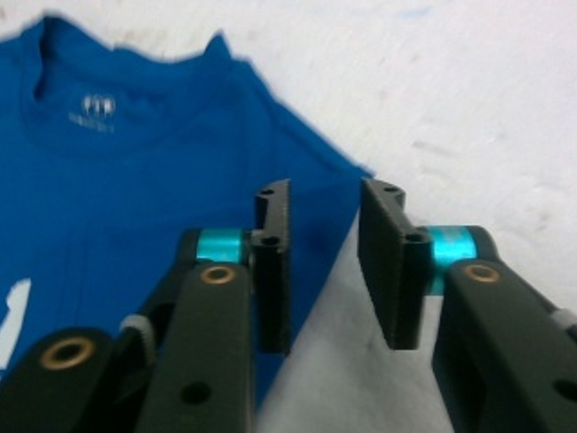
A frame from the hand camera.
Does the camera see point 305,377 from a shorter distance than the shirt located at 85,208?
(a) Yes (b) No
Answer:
a
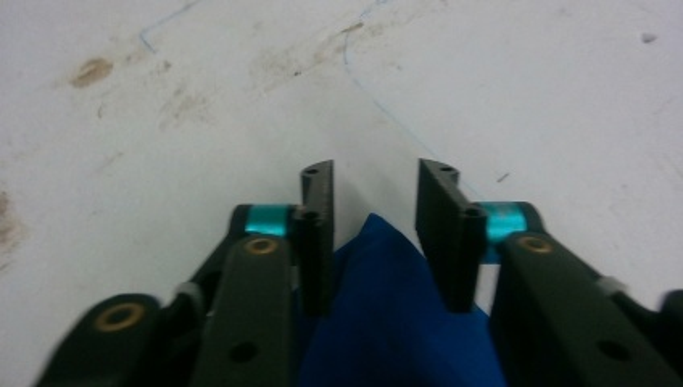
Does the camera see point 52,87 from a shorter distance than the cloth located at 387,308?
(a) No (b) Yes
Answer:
a
